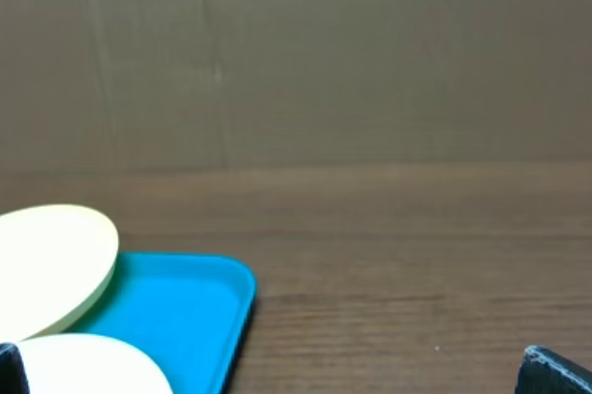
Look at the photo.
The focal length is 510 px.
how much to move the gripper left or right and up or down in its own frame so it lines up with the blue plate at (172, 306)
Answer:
Left by 7.7 cm, down by 18.2 cm.
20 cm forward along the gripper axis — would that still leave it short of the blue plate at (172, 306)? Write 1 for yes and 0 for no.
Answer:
1
